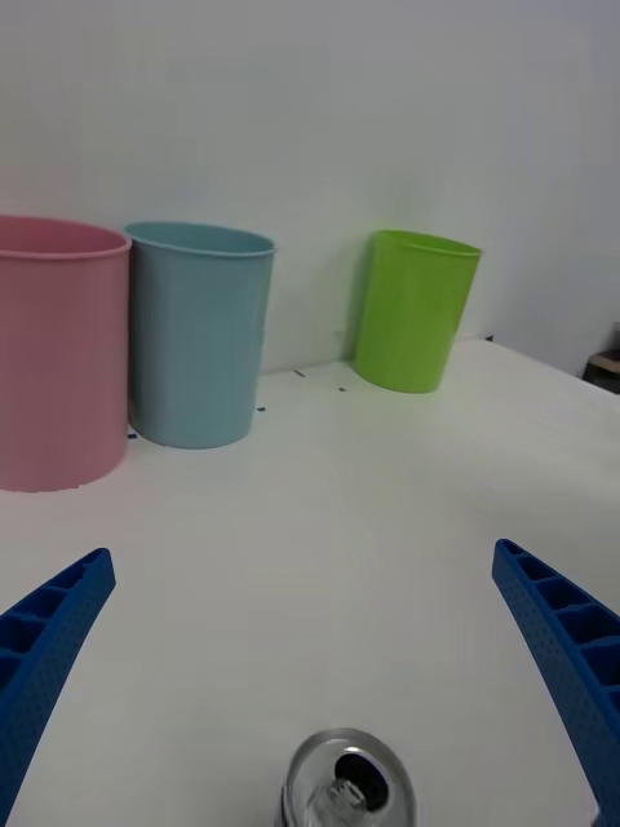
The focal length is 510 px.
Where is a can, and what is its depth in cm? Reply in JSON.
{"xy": [330, 777], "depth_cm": 20.3}
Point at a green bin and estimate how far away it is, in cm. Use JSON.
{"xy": [413, 305], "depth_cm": 74.9}
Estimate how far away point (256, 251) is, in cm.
59.3
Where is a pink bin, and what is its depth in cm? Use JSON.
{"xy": [63, 305], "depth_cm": 40.8}
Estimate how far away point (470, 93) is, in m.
0.767
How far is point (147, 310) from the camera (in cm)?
50.9
